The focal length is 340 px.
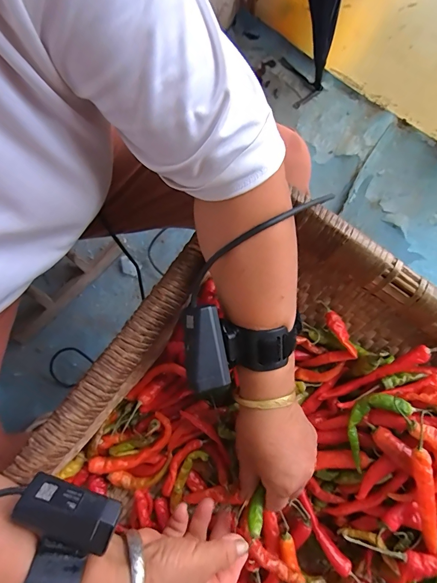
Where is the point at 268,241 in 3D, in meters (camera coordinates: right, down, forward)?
(0.038, -0.038, 0.264)

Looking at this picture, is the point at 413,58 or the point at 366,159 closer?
the point at 413,58

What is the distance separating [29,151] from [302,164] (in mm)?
244

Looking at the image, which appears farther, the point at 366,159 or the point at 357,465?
the point at 366,159

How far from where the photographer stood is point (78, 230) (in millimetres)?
299

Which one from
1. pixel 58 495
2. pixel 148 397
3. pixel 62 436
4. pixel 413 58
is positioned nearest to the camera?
pixel 58 495

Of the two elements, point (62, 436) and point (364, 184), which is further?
point (364, 184)

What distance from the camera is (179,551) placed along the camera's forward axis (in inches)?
10.60

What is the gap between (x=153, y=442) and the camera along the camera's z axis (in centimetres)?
37.1

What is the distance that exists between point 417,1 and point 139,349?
2.550 feet

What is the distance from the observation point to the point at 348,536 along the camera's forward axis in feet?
1.050

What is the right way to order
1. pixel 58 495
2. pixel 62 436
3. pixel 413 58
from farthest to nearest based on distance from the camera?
1. pixel 413 58
2. pixel 62 436
3. pixel 58 495

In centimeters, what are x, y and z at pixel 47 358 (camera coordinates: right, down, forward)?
(-35.3, 13.8, 70.8)

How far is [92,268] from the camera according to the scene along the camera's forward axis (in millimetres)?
734

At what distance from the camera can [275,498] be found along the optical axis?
0.986 feet

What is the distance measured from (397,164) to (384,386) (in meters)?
0.660

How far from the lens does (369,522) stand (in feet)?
1.106

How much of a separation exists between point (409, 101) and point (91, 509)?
0.957 m

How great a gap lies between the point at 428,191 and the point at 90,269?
79.6 cm

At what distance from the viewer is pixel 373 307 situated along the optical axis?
359 millimetres

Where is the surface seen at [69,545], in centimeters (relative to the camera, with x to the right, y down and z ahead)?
(-10.4, 17.7, 23.9)

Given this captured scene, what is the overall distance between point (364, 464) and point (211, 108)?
1.134ft

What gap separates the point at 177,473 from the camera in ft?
1.191
